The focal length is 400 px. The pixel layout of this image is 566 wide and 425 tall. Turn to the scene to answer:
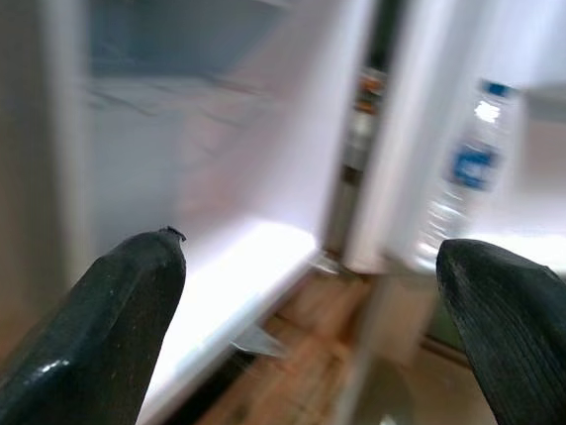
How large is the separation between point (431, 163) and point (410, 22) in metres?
0.15

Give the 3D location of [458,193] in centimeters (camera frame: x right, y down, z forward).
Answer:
(19.8, -2.1, 45.4)

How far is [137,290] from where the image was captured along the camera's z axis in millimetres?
71

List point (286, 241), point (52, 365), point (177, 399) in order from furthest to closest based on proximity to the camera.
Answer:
1. point (286, 241)
2. point (177, 399)
3. point (52, 365)

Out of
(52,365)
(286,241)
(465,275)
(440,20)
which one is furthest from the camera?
(286,241)

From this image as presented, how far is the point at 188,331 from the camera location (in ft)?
1.18

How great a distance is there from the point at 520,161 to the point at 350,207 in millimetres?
215

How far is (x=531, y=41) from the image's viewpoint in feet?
1.40

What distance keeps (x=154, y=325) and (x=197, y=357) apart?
10.91 inches

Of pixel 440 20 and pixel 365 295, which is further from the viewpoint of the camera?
pixel 365 295

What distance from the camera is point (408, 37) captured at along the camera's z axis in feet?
1.38

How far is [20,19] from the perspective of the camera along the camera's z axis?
0.14 metres

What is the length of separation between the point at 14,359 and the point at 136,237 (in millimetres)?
35

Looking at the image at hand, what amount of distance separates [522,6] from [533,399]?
46.8cm

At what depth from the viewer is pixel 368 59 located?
44.8 cm

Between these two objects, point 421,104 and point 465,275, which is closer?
point 465,275

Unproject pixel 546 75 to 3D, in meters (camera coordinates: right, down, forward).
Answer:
(0.282, -0.146, 0.428)

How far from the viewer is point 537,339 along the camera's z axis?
6.5 centimetres

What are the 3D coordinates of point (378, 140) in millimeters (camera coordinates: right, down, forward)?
(111, -83, 466)

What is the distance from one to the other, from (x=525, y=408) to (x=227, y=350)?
1.088 feet

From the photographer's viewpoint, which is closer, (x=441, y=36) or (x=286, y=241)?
(x=441, y=36)

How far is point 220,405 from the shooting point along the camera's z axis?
1.138 ft

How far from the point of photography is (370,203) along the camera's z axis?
1.616ft
